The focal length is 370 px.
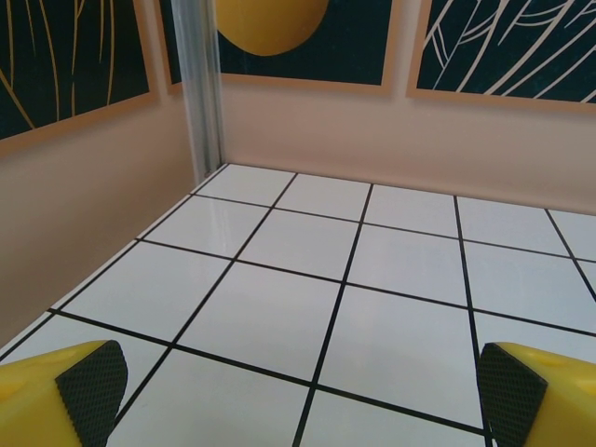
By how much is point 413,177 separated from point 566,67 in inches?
7.68

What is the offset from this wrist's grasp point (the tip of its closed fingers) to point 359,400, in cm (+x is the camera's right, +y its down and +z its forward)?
(3.6, 7.0, 12.3)

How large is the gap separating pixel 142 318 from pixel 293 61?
1.155 feet

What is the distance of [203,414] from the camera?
20.8 cm

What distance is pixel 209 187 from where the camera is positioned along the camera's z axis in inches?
17.89

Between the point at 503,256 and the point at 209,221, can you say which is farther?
the point at 209,221

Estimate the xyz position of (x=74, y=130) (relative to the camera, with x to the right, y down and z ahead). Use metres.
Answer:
(-0.198, -0.084, 0.325)

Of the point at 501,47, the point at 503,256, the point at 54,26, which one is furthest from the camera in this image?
the point at 501,47

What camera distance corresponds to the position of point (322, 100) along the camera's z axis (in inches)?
18.62

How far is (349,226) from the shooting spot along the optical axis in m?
0.381

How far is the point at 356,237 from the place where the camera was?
364 millimetres

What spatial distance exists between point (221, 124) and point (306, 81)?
141 mm

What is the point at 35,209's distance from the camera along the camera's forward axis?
293 mm

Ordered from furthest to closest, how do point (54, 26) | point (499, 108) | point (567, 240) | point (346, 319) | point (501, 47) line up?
1. point (499, 108)
2. point (501, 47)
3. point (567, 240)
4. point (54, 26)
5. point (346, 319)

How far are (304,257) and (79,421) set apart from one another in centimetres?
26.6

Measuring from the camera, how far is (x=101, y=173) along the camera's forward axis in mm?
355

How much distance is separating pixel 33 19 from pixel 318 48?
0.287 metres

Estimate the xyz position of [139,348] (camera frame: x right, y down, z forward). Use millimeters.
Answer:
(-106, 83, 246)

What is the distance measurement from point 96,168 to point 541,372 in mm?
376

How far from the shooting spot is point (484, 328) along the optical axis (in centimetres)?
26.7

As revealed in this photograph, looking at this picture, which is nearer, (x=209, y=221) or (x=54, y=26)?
(x=54, y=26)

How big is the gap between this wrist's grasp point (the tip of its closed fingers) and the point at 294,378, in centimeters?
14.9

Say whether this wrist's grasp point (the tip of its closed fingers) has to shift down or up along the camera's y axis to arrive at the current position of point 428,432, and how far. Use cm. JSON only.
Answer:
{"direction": "down", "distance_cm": 8.0}

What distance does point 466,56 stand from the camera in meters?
0.404

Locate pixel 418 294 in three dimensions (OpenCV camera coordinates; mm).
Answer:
(98, 56, 296)

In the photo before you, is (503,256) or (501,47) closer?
(503,256)

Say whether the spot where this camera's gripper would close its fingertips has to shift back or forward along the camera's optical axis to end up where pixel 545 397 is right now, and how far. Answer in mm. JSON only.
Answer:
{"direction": "back", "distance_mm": 25}
